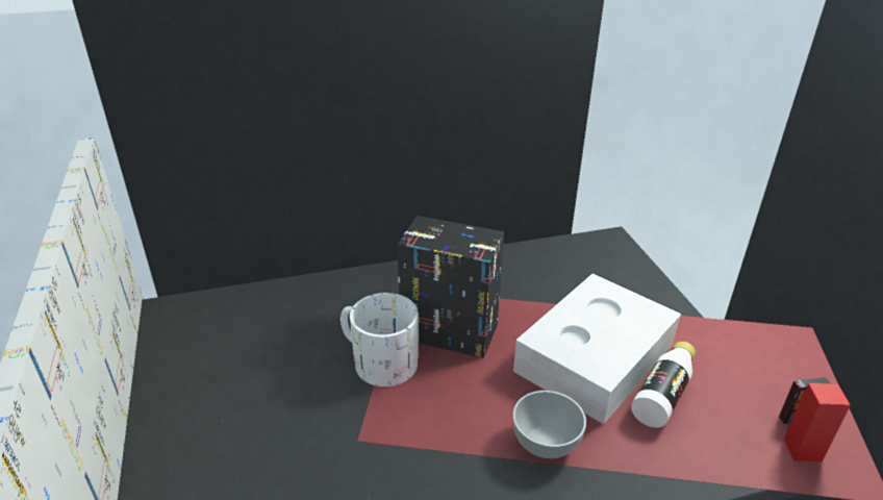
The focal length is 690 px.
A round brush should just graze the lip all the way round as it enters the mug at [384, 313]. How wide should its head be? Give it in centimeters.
8.3

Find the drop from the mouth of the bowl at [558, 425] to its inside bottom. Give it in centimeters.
4.3

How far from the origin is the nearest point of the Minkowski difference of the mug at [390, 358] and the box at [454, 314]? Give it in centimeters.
0.9

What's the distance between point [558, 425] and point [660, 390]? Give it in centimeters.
13.6

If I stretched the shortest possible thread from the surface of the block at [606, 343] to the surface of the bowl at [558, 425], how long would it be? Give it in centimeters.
3.0

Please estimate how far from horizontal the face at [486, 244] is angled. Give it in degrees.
0

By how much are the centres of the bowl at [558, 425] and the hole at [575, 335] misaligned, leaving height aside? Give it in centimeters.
14.2

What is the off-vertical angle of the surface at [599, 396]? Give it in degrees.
0

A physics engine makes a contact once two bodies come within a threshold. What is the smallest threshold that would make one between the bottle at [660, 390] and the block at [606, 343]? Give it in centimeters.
0.7

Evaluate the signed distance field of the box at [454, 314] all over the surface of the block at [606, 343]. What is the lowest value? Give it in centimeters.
4.6

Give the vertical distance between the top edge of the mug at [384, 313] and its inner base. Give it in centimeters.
8.3

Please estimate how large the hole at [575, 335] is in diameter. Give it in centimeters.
4.1

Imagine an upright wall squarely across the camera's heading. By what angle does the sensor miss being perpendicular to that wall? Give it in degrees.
55

